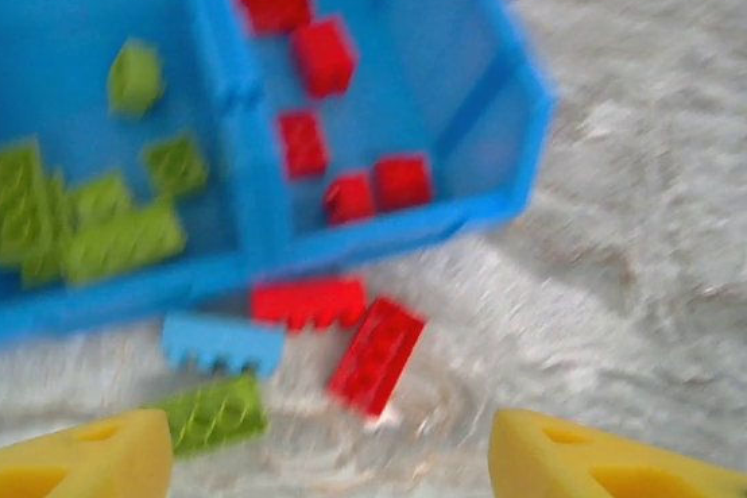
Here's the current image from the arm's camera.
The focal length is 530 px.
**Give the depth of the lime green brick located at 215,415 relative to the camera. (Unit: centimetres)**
I'd estimate 27.1 centimetres.

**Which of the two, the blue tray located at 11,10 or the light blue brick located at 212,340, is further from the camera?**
the blue tray

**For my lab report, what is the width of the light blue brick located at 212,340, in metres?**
0.025 metres wide.

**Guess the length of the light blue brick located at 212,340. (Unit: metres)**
Estimated 0.062 metres.

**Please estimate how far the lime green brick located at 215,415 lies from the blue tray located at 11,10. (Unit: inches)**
11.4 inches

